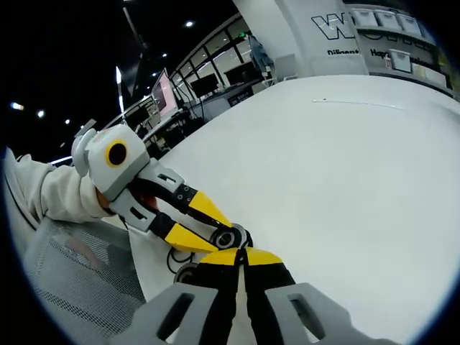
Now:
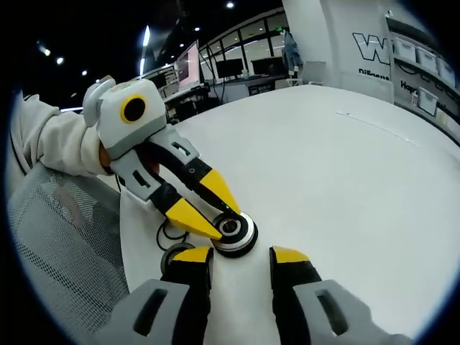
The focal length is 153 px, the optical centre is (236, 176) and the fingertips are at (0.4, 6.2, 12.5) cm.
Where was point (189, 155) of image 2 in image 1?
[175, 183]
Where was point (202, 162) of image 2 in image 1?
[187, 187]
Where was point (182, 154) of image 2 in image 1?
[169, 184]
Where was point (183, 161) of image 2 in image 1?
[171, 190]
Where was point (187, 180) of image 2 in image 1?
[179, 206]
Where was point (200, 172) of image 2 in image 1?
[187, 197]
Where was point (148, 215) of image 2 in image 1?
[156, 246]
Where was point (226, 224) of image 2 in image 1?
[222, 238]
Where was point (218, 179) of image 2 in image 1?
[205, 199]
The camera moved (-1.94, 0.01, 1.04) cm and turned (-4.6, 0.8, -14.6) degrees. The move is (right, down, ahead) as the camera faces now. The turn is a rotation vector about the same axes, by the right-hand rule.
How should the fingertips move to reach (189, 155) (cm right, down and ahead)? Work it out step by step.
Match in image 1: (175, 183)
Lens distortion: too large to triangulate
Depth by eye ≈ 14.4 cm
Right of the camera ≈ -4.6 cm
Down from the camera ≈ -2.1 cm
From the fingertips = (right, down, depth) − fingertips = (-4.6, -2.1, 14.4) − (0.4, 6.2, 12.5) = (-5.0, -8.3, 1.9) cm
Would the fingertips close on that exact spot? no
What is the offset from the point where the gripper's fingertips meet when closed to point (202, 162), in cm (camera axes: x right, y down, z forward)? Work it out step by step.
Match in image 1: (187, 187)
Lens distortion: small
Corrected for the turn = (187, 187) rotated by (4.6, -0.8, 14.6) degrees = (185, 162)
Shift in x = 185 − 202 = -17 px
Pixels from centre = 185 − 236 = -51 px
Depth = (focal length × move right − pixels from centre × move ahead) ÷ shift = (153 × (-1.94) − (-51) × 1.04) ÷ (-17) = (-296.82 − (-53.04)) ÷ (-17) = -243.78 ÷ (-17) = 14.3 cm
Right of the camera = (x − centre x) × depth ÷ focal length = (202 − 236) × 14.3 ÷ 153 = -3.2 cm
Down from the camera = (y − centre y) × depth ÷ focal length = (162 − 176) × 14.3 ÷ 153 = -1.3 cm
From the fingertips = (right, down, depth) − fingertips = (-3.2, -1.3, 14.3) − (0.4, 6.2, 12.5) = (-3.6, -7.5, 1.8) cm
Would the fingertips close on that exact spot? no
